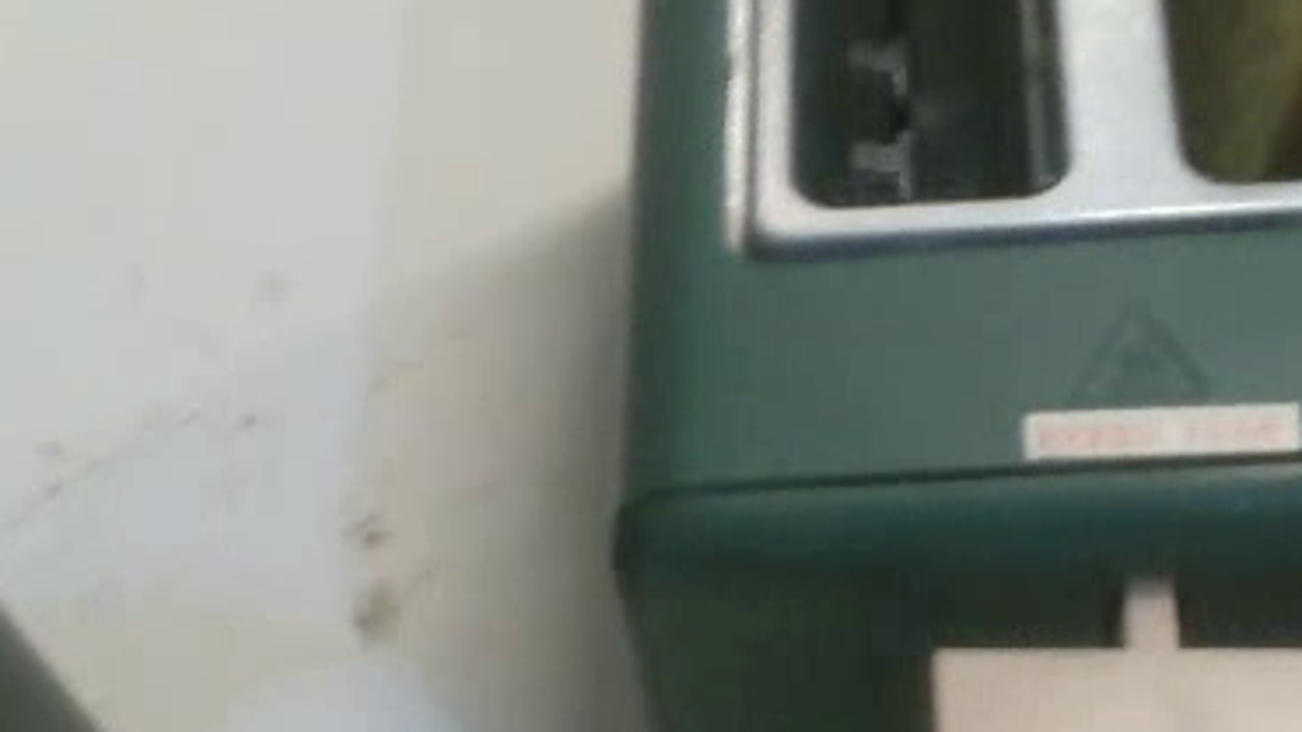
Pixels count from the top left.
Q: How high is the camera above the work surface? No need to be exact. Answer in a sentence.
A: The camera is at 365 mm.
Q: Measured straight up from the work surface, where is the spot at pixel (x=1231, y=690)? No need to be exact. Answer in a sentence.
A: It's 130 mm up.
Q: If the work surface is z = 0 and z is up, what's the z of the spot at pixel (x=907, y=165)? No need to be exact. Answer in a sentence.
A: Its height is 65 mm.
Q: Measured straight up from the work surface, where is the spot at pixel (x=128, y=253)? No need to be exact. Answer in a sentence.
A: Its height is 0 mm.
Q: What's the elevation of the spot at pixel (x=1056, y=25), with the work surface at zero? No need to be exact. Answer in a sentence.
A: It's 156 mm up.
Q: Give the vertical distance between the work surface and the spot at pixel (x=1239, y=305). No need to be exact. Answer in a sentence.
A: Its height is 157 mm.
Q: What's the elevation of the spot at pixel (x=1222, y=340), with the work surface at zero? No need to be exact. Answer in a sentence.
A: Its height is 157 mm.
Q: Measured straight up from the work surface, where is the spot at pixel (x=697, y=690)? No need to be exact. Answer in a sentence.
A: It's 120 mm up.
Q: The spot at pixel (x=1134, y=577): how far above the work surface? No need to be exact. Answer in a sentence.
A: It's 144 mm up.
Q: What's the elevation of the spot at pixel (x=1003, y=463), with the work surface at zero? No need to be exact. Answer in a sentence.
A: Its height is 157 mm.
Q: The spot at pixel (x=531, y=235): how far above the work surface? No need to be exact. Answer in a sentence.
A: It's 0 mm up.
